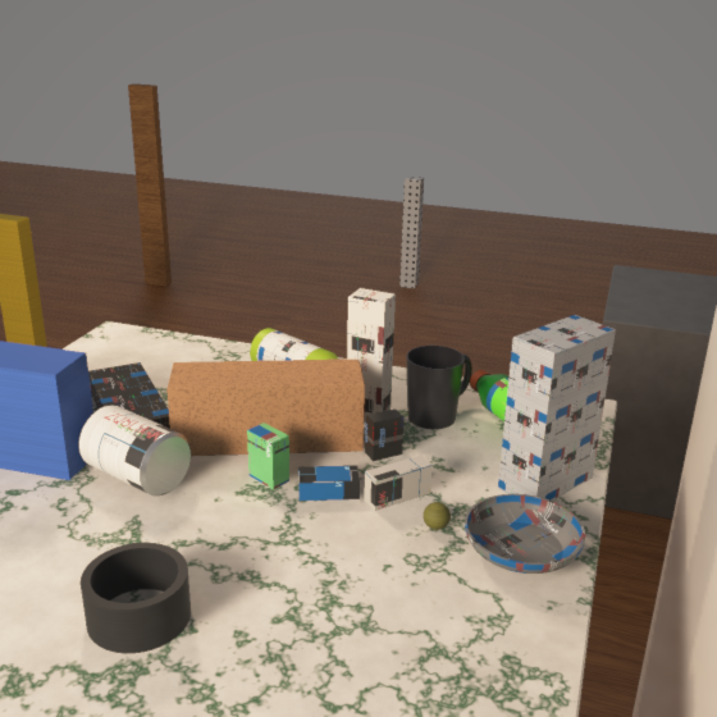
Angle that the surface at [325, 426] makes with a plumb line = 0 deg
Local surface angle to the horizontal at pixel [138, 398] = 0 deg
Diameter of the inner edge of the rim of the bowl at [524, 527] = 11.5cm
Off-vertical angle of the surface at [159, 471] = 0 deg
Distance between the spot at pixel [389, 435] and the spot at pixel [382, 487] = 10.9cm
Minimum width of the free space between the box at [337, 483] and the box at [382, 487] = 0.6cm
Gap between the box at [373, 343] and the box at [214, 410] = 1.4cm
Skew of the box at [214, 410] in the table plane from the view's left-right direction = 5 deg
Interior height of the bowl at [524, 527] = 2.3cm
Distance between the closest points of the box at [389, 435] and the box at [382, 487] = 6.4cm
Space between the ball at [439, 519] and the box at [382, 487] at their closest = 4.1cm
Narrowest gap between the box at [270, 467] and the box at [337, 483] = 1.3cm
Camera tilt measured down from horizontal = 25 deg
